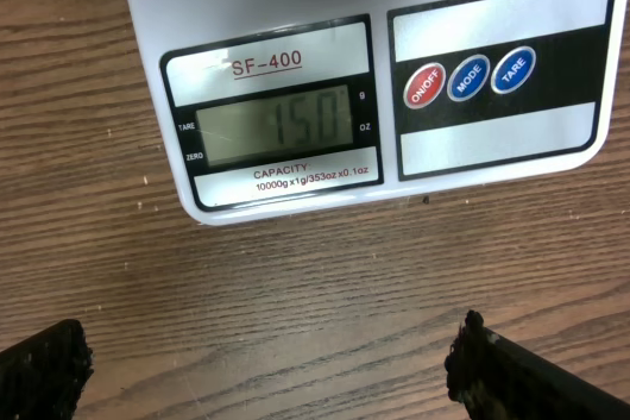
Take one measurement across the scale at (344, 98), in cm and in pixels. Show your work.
Actual span: about 15.3 cm
Edges: (156, 108), (611, 108)
Span in pixels = 611 - 156 = 455 px
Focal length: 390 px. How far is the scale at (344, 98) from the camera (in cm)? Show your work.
Distance = focal length * actual span / span in pixels = 390 * 15.3 / 455 = 13.1 cm
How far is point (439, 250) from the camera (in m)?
0.16
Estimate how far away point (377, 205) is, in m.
0.15
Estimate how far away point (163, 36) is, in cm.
12.3
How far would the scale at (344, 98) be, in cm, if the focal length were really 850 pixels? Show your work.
Distance = focal length * actual span / span in pixels = 850 * 15.3 / 455 = 28.6 cm
